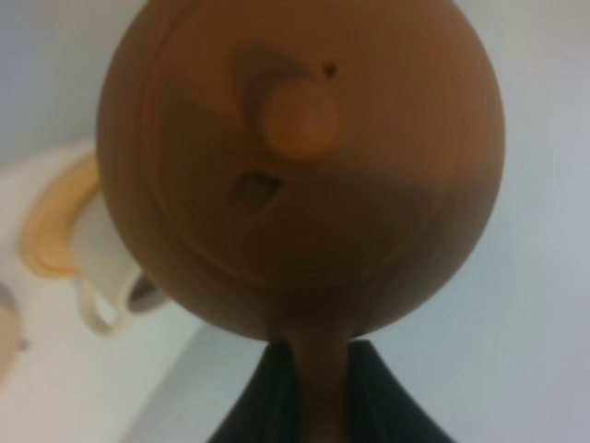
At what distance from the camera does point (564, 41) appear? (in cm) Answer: about 34.5 cm
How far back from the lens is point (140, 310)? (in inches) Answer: about 9.4 in
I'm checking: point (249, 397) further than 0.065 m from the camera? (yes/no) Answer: yes
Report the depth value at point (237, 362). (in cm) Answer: about 45.1 cm
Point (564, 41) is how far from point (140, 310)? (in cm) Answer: about 29.2 cm
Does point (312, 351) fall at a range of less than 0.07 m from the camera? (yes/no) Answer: no
